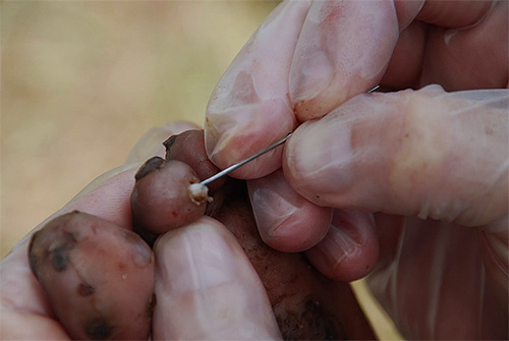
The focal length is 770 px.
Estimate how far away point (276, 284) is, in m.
0.174
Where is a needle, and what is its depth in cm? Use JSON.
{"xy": [243, 162], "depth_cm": 16.8}
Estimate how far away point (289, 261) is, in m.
0.180
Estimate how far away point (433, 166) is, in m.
0.156
